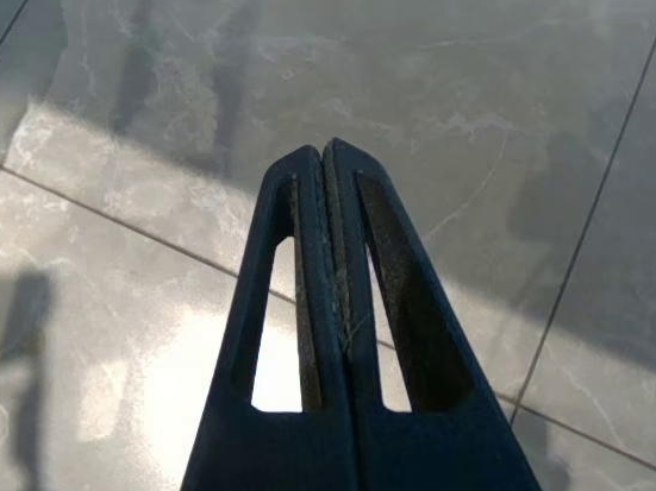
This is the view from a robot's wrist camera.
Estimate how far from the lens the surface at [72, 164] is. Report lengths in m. 0.711
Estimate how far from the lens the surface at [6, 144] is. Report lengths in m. 0.716
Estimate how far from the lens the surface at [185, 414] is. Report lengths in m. 0.659
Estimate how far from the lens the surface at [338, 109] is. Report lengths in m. 0.720
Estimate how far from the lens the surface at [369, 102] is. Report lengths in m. 0.720
